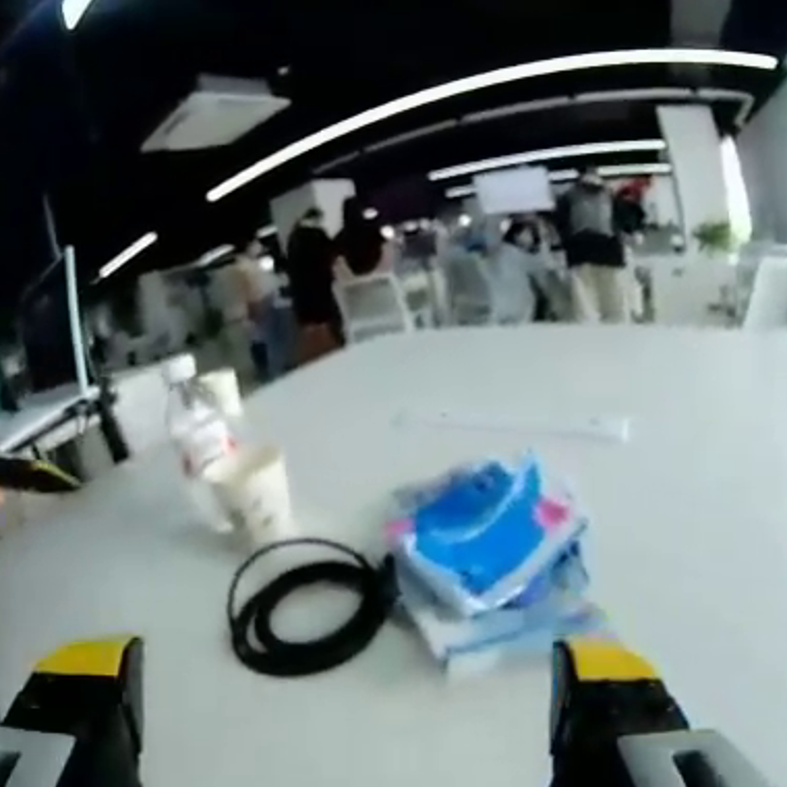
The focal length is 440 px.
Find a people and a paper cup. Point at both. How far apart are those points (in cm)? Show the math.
People: at (595, 251), depth ≈ 204.9 cm
Paper cup: at (249, 483), depth ≈ 34.7 cm
Gap across the image ≈ 194.5 cm
Depth gap = 204.9 - 34.7 = 170.2 cm
Straight-line distance = √(gap across the image² + depth gap²) = √(194.5² + 170.2²) = 258.5 cm
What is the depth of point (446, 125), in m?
3.588
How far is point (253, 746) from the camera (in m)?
0.203
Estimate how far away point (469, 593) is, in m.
0.248
